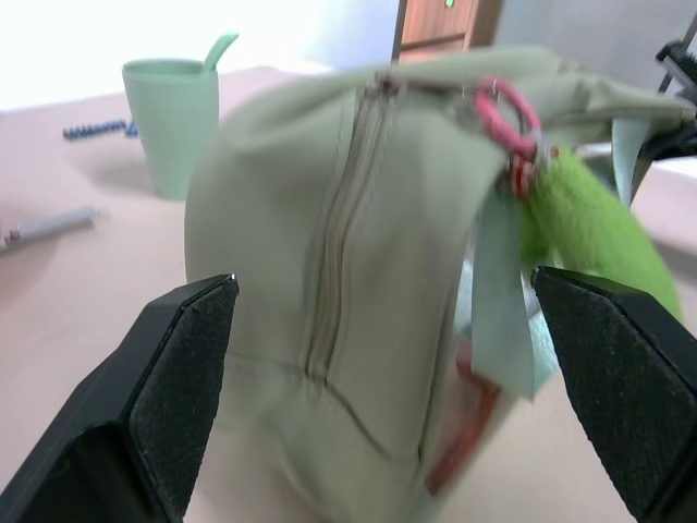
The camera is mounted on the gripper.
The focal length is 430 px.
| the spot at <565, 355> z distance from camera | 8.9 cm |
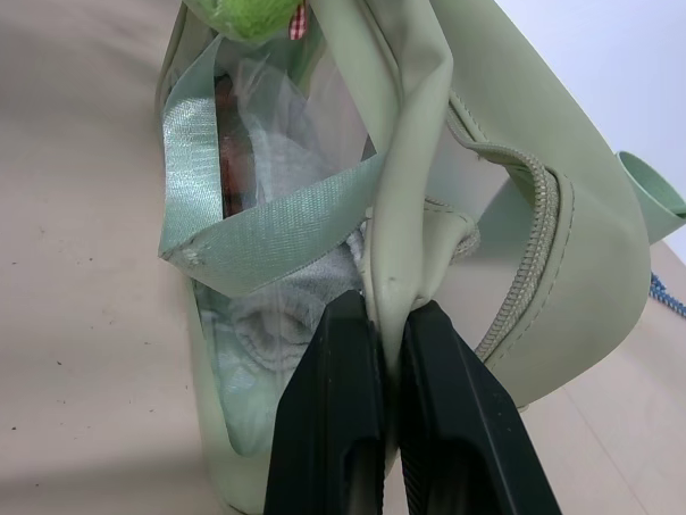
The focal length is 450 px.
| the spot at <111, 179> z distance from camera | 22.9 cm |
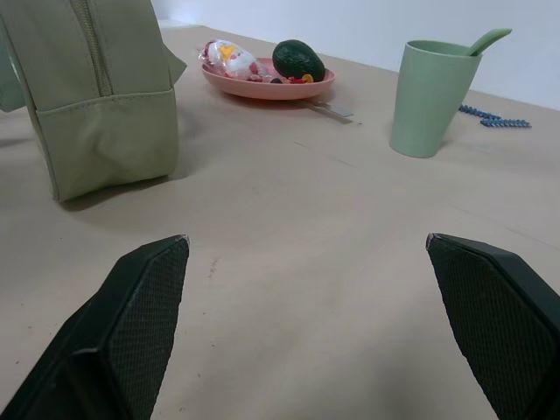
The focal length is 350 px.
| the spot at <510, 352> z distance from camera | 6.7 cm |
